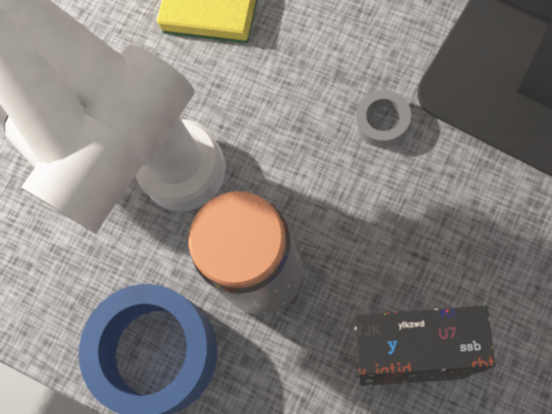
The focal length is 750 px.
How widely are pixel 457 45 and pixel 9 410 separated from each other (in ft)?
3.34

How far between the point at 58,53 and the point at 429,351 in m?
0.32

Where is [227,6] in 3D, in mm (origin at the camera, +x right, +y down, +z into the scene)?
(-47, -195, 729)

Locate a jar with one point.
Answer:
(246, 252)

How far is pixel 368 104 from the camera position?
0.69m

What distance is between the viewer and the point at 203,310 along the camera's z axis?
0.68m

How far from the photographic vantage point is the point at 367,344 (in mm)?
477

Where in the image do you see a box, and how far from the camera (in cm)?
(423, 345), 47.3 cm

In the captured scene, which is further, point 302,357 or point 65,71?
point 302,357

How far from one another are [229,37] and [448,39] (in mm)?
211

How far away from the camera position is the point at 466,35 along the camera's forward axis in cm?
70.8

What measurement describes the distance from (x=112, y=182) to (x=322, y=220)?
224 millimetres

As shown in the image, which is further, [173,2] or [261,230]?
[173,2]

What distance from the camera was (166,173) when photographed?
25.45 inches

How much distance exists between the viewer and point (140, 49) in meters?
0.54

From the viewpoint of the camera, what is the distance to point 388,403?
0.64 metres

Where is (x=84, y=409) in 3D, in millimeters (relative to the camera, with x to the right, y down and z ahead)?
(-333, 351, 1298)

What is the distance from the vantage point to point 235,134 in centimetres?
71.8

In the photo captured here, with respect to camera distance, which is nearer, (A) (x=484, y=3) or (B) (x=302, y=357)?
(B) (x=302, y=357)
